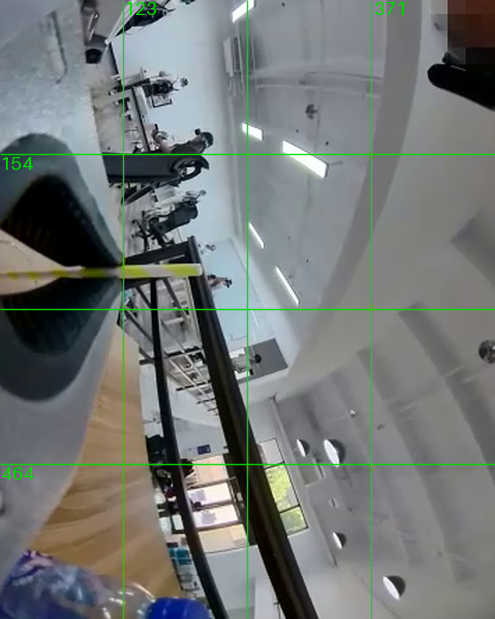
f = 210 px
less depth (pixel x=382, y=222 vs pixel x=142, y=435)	pixel x=142, y=435
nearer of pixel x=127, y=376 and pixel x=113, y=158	pixel x=127, y=376
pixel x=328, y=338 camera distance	2.90 meters
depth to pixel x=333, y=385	5.56 meters
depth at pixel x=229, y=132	4.79 meters
